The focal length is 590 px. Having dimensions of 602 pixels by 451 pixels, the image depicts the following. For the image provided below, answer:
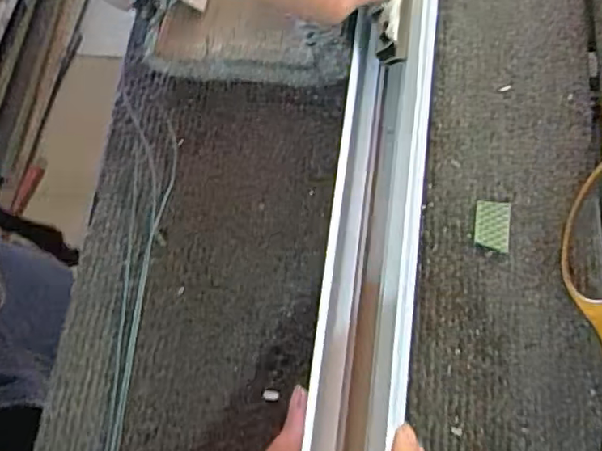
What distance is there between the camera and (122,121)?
1.051ft

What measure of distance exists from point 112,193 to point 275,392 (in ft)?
0.435

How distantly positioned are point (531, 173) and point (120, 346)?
8.46 inches

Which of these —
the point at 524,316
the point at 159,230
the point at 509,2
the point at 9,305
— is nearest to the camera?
the point at 524,316

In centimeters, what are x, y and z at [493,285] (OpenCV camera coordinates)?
(8.9, 2.8, 26.9)

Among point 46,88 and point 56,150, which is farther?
point 56,150

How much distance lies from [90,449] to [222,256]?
0.338ft

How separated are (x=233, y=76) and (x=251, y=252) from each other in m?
0.100

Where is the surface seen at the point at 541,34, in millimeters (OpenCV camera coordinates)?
(131, -104, 317)

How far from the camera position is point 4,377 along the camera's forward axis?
13.01 inches

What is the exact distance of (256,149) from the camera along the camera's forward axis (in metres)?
0.307

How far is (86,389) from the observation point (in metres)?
0.270

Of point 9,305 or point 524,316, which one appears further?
point 9,305

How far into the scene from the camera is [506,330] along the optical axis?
0.262 metres

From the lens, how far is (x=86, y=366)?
274mm

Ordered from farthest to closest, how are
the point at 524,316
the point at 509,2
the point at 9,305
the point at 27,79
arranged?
the point at 27,79 → the point at 9,305 → the point at 509,2 → the point at 524,316

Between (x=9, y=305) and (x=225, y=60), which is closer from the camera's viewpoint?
(x=225, y=60)

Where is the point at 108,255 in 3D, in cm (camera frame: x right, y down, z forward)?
(-9.5, 1.5, 29.2)

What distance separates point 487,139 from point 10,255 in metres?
0.348

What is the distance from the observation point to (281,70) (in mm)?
307

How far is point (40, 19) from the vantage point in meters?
1.611

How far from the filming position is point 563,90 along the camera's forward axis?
0.997ft
